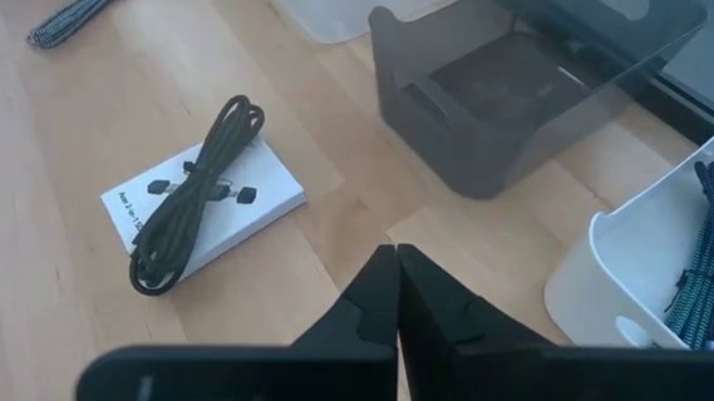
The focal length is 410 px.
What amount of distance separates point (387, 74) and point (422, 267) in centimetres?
22.5

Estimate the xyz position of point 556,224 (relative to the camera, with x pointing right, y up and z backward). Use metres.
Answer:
(0.136, -0.017, -0.281)

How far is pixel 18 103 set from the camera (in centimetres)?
35.1

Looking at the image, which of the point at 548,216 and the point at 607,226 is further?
the point at 548,216

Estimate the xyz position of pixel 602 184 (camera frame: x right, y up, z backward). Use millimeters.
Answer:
(179, 11, -299)

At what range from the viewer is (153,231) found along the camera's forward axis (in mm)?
236

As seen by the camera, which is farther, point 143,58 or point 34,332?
point 143,58

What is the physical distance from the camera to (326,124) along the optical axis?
13.16 inches

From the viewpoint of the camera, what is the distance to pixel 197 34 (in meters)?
0.40

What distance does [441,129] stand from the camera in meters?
0.26

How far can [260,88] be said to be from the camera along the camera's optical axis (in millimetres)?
358

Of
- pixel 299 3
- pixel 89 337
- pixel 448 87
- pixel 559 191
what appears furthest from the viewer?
pixel 299 3

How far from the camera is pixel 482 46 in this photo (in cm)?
37.5

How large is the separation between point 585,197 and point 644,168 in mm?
58

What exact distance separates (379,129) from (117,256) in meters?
0.21

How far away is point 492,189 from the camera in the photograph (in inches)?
11.07

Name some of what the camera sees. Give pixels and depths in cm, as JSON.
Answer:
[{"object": "white card", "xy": [246, 217], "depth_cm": 26.8}, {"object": "white bin", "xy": [666, 257], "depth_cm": 25.9}]

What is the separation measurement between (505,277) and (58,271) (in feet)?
0.96
